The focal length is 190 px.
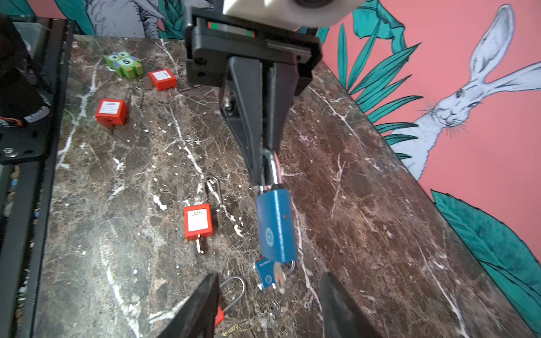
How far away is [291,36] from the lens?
141mm

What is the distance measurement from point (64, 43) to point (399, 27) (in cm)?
81.3

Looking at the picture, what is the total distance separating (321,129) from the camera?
0.50 meters

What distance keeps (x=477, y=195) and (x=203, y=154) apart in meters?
0.59

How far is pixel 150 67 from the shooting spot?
1.538ft

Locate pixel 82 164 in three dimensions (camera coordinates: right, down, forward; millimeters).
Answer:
(-308, -15, 316)

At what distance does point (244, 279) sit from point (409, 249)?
0.33 m

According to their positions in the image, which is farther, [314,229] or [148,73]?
[148,73]

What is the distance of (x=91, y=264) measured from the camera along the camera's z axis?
0.831 feet

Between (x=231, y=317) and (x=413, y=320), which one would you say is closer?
(x=231, y=317)

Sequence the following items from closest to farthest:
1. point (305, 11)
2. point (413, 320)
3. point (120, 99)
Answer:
point (305, 11) → point (413, 320) → point (120, 99)

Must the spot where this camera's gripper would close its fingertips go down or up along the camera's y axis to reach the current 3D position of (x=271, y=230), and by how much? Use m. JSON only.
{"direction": "up", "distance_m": 0.018}

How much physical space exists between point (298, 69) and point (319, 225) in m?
0.27

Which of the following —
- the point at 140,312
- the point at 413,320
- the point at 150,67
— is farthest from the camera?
the point at 150,67

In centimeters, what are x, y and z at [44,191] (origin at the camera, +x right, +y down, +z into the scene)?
(-33.4, 2.5, 28.4)

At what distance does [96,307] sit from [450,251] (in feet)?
2.02

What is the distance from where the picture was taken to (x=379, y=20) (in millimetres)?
530

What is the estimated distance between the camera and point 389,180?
46.1 centimetres

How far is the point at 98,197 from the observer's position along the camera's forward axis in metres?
0.30

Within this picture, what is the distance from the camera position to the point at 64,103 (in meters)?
0.36

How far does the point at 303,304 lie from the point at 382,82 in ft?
1.89

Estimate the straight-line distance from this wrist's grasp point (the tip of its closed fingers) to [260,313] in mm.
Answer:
221

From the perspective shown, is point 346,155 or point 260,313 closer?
point 260,313

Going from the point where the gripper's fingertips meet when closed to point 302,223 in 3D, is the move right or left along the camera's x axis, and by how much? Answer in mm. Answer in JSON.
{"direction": "right", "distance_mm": 64}

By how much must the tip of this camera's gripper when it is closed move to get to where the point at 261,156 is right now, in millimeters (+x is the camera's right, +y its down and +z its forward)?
(-4, -62, 44)

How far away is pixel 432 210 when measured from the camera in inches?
17.50

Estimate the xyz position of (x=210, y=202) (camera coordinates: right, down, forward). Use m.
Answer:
(-0.100, 0.048, 0.333)
